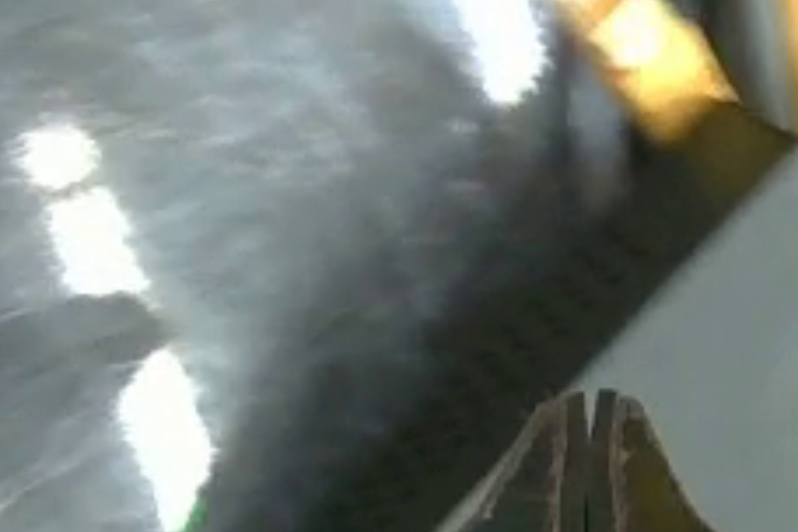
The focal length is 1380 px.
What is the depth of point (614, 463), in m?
0.124
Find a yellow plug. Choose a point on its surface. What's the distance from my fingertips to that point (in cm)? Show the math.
Where the fingertips would meet: pixel (588, 429), depth ≈ 14.9 cm
Yellow plug: pixel (659, 61), depth ≈ 19.6 cm
Forward = object depth − fingertip depth = 19.6 − 14.9 = 4.7 cm
Right of the fingertips ≈ 1.0 cm
Down from the fingertips ≈ -4.7 cm
Total distance = √(forward² + right² + down²) = √(4.7² + 1.0² + (-4.7)²) = 6.7 cm
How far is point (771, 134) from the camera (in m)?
0.187
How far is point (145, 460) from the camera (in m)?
0.186
